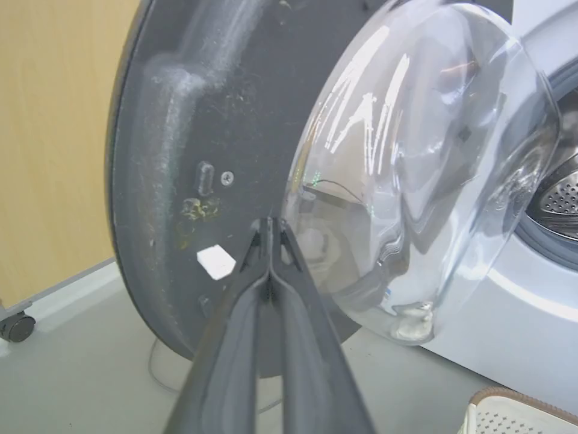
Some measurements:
Of the two, pixel 553,72 and pixel 514,277, the farther is pixel 514,277.
Of the two, pixel 90,212 and pixel 83,403, the farther is pixel 90,212.
Of the two, pixel 379,342 and pixel 150,413, the farther is pixel 379,342.
Measured from the camera, pixel 6,273 is 23.8 inches away.
